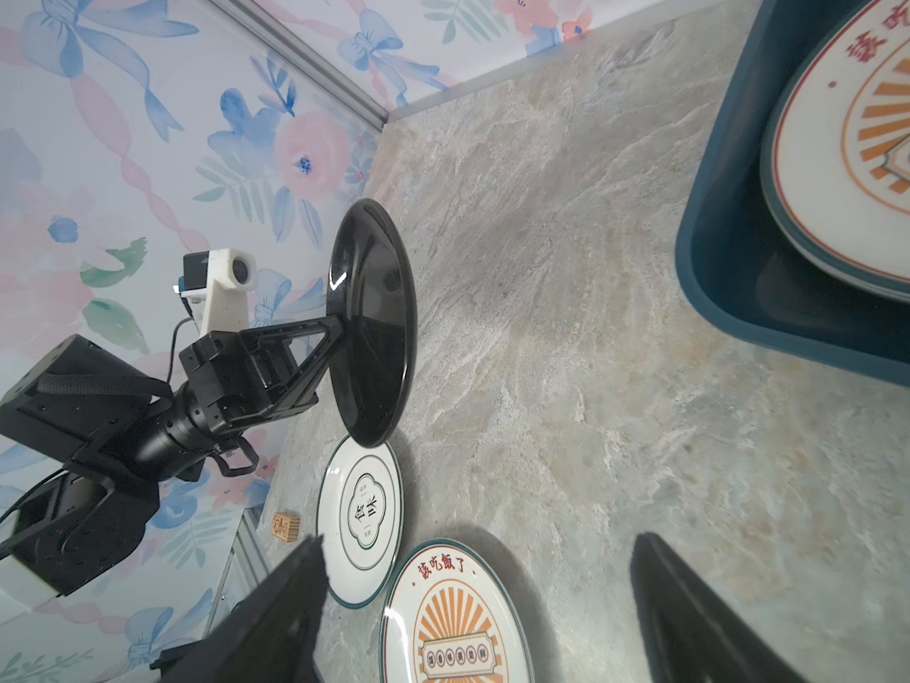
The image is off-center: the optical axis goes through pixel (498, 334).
how far away is the white printed mount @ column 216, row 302 from the gripper's fingertips in x, y and z? use mm and camera axes x right, y down, z forward, measuring from the fingertips. (-207, -80, 217)
